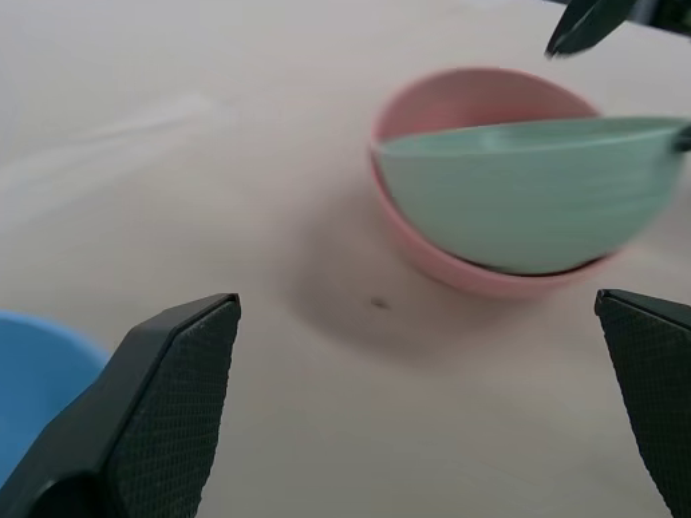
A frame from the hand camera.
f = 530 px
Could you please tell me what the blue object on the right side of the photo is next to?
The blue object is on the left.

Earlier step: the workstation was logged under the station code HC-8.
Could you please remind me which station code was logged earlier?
HC-8

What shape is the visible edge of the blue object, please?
Its visible edge is curved and rounded.

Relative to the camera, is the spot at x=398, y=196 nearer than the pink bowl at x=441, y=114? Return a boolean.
True

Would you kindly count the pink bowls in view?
One pink bowl.

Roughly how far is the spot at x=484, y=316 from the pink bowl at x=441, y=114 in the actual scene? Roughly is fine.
Approximately 126 mm.

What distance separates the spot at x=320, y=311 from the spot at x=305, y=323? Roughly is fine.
Approximately 10 mm.

